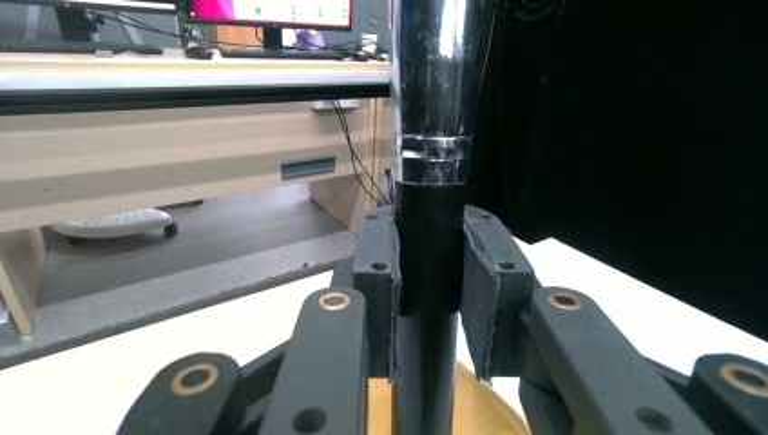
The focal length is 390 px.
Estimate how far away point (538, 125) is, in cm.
134.8
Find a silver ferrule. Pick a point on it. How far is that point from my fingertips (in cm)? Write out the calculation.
Where the fingertips would meet: pixel (418, 243), depth ≈ 11.4 cm
Silver ferrule: pixel (441, 28), depth ≈ 8.1 cm
Ahead = object depth − fingertip depth = 8.1 − 11.4 = -3.3 cm
Right of the fingertips ≈ 0.2 cm
Down from the fingertips ≈ -4.7 cm
Distance = √(ahead² + right² + down²) = √((-3.3)² + 0.2² + (-4.7)²) = 5.7 cm
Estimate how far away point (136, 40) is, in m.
1.602
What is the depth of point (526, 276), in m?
0.076
